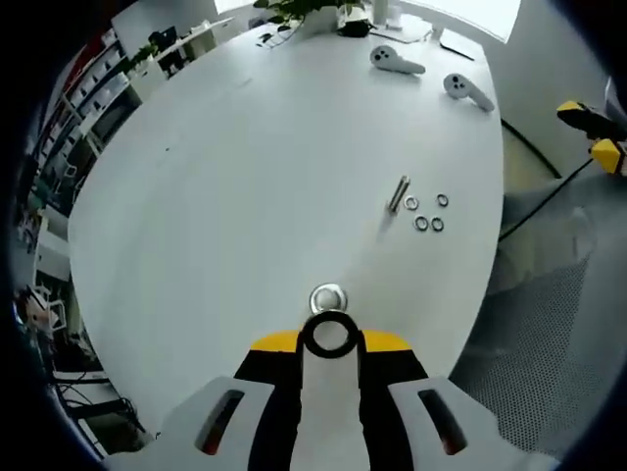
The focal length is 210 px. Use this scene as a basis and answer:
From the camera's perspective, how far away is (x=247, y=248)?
0.231 metres

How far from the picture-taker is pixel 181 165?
0.935 ft

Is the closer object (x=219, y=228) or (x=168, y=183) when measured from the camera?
(x=219, y=228)

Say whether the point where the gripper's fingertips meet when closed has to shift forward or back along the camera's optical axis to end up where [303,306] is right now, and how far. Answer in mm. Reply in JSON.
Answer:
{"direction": "forward", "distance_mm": 84}

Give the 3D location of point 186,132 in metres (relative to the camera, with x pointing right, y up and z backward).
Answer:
(-0.291, 0.220, -0.316)

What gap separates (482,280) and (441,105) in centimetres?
34.1

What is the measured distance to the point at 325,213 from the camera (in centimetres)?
24.0

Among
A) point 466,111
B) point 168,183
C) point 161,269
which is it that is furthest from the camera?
point 466,111

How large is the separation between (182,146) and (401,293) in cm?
44.1

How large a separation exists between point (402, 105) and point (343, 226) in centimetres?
26.7

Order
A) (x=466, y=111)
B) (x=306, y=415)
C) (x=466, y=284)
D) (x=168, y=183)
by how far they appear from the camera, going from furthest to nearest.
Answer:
(x=466, y=111) > (x=168, y=183) > (x=466, y=284) > (x=306, y=415)

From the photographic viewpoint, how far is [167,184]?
0.901ft

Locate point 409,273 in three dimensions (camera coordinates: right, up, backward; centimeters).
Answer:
(9.1, -3.7, -21.4)

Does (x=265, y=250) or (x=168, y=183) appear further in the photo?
(x=168, y=183)

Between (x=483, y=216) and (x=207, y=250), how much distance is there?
0.375 m

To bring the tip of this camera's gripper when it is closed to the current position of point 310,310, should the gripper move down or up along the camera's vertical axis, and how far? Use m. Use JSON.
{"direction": "down", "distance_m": 0.023}

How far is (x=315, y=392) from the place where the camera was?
7.01 inches

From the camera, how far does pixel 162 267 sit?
228mm

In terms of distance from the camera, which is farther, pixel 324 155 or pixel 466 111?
pixel 466 111

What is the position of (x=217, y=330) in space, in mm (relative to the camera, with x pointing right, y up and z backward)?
(-129, -106, -202)

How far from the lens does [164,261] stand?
0.231m

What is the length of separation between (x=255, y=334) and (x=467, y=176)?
356mm

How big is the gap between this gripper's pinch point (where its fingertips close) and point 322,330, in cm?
8.7

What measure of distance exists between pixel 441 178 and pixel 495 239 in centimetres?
11.8

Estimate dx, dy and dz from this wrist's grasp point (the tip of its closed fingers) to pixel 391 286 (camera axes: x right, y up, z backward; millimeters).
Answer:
(71, 1, -86)

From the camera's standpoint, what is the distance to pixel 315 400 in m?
0.174

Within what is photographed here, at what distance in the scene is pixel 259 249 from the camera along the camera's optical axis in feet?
0.754
